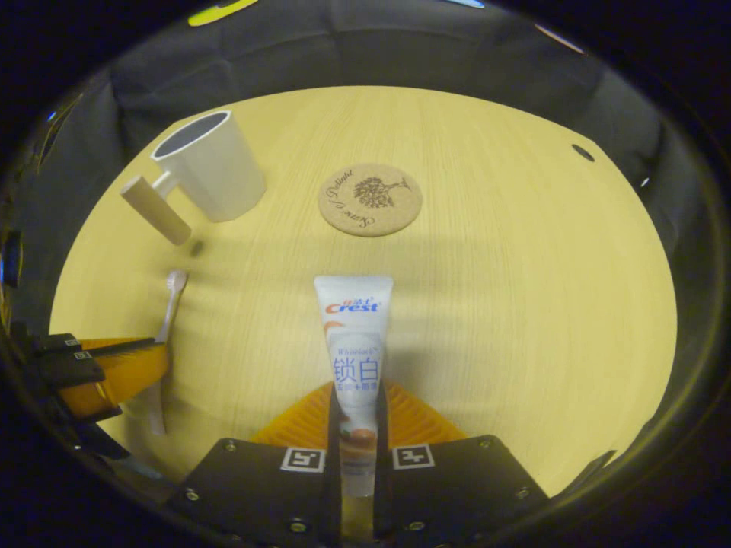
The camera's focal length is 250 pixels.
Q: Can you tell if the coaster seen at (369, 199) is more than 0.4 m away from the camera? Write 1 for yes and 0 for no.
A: 0
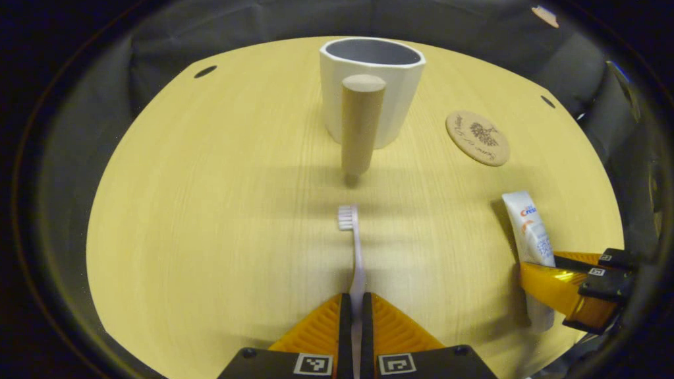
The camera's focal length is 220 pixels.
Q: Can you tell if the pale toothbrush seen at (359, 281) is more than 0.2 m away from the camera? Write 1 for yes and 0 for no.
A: 0
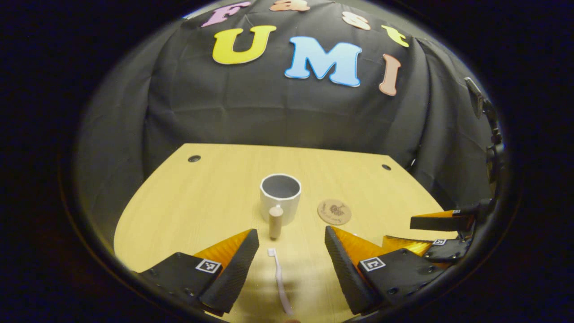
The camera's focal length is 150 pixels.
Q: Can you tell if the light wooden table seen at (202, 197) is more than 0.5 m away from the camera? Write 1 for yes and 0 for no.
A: 0
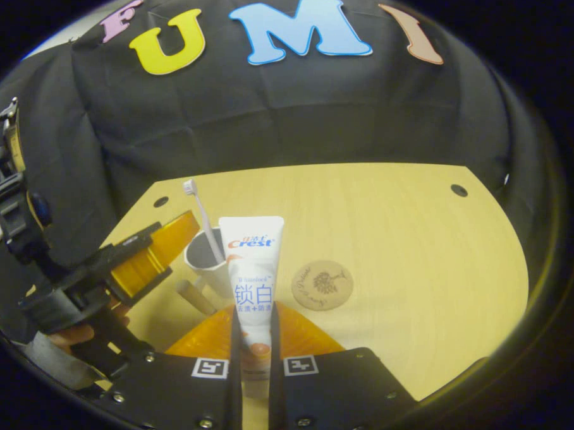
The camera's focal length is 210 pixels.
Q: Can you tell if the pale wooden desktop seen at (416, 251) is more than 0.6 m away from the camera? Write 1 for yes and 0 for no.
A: 0
